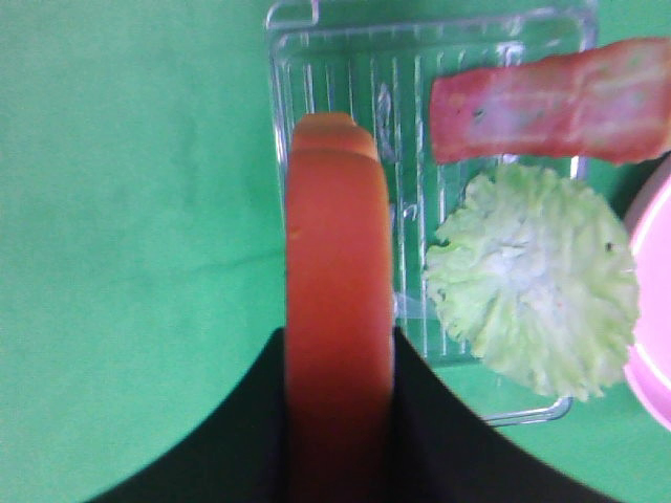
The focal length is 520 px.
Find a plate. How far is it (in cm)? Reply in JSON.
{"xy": [648, 215], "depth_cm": 25.6}
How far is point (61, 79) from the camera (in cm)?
24.5
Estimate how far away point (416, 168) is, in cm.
27.1
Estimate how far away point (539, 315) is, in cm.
26.2
